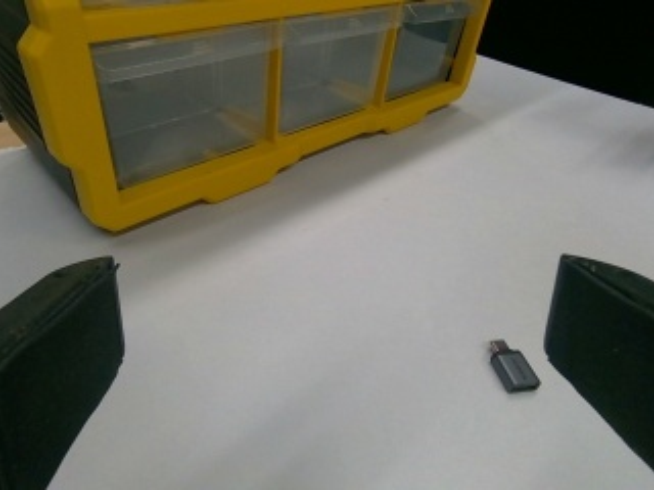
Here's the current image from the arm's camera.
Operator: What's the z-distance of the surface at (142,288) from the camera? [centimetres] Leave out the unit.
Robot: 22.2
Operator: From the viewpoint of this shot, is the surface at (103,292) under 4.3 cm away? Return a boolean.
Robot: false
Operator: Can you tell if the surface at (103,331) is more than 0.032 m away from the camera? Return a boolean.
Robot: true
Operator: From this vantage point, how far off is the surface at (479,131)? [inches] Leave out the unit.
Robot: 17.2
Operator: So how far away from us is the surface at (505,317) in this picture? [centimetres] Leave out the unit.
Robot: 24.2
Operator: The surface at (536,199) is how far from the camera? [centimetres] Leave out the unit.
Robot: 34.8
